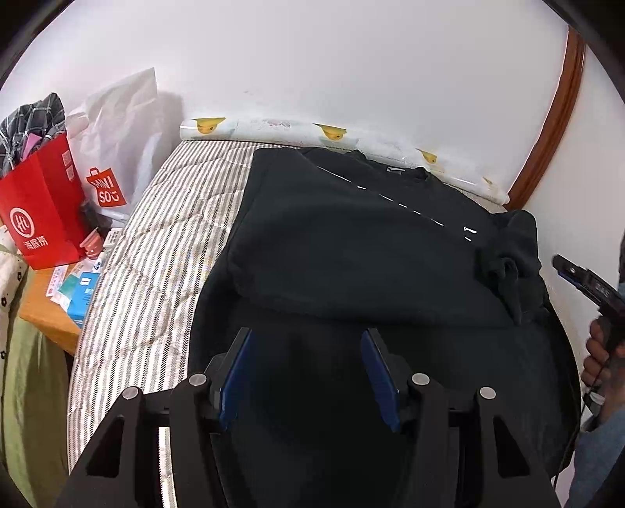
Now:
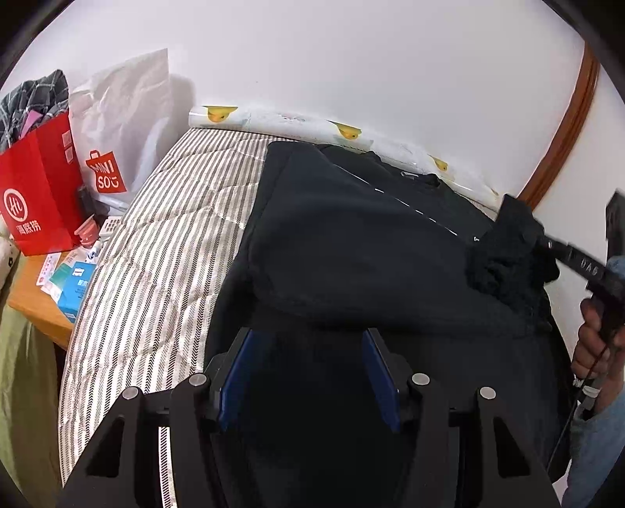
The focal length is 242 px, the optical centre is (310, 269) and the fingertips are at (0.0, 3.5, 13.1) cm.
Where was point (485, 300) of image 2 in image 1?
[482, 293]
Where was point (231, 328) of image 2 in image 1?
[217, 322]
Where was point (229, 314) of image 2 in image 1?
[211, 307]
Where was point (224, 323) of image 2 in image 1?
[208, 317]
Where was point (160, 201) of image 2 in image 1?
[155, 212]
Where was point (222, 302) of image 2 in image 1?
[207, 299]
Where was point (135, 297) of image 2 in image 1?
[135, 298]
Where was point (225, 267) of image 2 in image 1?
[213, 267]
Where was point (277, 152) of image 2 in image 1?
[262, 158]
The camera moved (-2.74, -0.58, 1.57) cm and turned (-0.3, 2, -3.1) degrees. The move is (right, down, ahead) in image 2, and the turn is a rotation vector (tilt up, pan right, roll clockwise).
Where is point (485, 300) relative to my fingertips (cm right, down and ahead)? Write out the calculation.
In image 1: (482, 293)
Lens distortion: too large to triangulate
Estimated depth: about 23.4 cm
Right of the camera: about 21.2 cm
Down from the camera: about 3.8 cm
From the fingertips = (right, down, depth) - fingertips = (21.2, 3.8, 23.4) - (0.0, 3.5, 13.1) = (21.2, 0.3, 10.3) cm
Between the fingers? no
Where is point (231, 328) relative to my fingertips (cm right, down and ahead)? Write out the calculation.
In image 1: (217, 322)
Lens distortion: too large to triangulate
Estimated depth: about 14.4 cm
Right of the camera: about -5.0 cm
Down from the camera: about 3.7 cm
From the fingertips = (right, down, depth) - fingertips = (-5.0, 3.7, 14.4) - (0.0, 3.5, 13.1) = (-5.0, 0.2, 1.3) cm
Between the fingers? maybe
